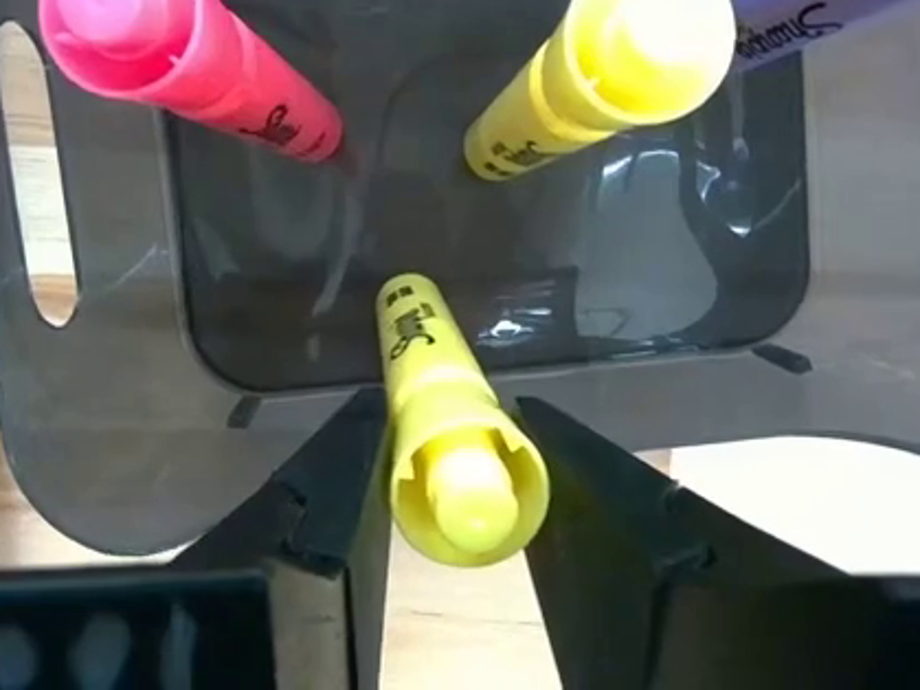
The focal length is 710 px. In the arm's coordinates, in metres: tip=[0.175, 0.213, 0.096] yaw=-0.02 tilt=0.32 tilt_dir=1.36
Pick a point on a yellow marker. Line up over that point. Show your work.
Yellow marker: pixel (444, 427)
Spot straight below the gripper: (460, 425)
Error right in the picture ≈ -0.006 m
Error up in the picture ≈ 0.005 m
Picture right, in the arm's axes = (cos(yaw), sin(yaw)) = (cos(-0.02), sin(-0.02)) = (1.000, -0.020)
Picture up, in the arm's axes = (-sin(yaw), cos(yaw)) = (0.020, 1.000)
Move = error right × picture right + error up × picture up = -0.006 × (1.000, -0.020) + 0.005 × (0.020, 1.000) = (-0.006, 0.005) m
Goal = tip + move = (0.175, 0.213) + (-0.006, 0.005) = (0.169, 0.218) m
Distance to move = √((-0.006)² + 0.005²) = 0.008 m
Lined up before the move (within 0.02 m)? 0.008 < 0.02, so yes
